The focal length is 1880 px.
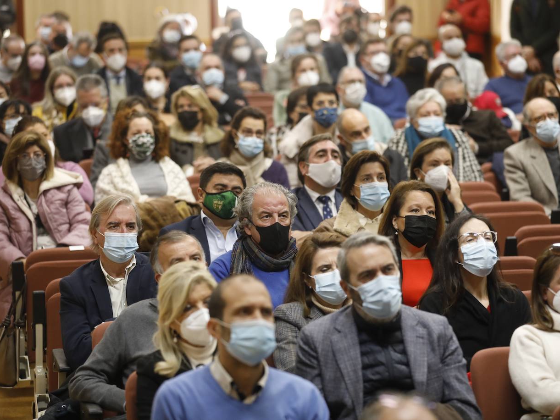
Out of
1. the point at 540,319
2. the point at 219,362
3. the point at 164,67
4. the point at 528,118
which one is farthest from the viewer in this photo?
the point at 164,67

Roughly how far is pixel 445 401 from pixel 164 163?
234 inches

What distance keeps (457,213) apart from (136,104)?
353 centimetres

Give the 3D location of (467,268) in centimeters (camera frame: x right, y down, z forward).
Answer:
(71, 22, 707)

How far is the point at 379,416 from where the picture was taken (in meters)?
3.99

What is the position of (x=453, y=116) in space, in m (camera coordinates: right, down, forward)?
(1.26, -0.68, 13.63)

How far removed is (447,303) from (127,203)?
1672mm

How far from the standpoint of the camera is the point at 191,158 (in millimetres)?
13000

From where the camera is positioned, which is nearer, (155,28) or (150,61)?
(150,61)

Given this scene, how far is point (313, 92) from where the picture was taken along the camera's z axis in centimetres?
1242

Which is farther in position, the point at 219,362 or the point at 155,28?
the point at 155,28

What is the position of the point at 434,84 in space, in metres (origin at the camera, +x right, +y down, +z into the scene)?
(1.21, -0.99, 14.76)

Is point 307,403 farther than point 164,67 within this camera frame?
No

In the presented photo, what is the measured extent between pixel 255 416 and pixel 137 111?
6.85 meters

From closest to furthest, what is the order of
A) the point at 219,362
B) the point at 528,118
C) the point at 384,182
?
the point at 219,362
the point at 384,182
the point at 528,118

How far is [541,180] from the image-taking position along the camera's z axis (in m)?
11.6

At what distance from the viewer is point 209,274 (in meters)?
5.68

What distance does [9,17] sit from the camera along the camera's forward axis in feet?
69.9

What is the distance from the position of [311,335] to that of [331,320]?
10 centimetres

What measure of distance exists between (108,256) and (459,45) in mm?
11492

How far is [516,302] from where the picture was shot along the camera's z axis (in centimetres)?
704

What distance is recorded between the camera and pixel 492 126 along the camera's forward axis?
1366 centimetres

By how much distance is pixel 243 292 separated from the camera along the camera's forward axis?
4.90 m
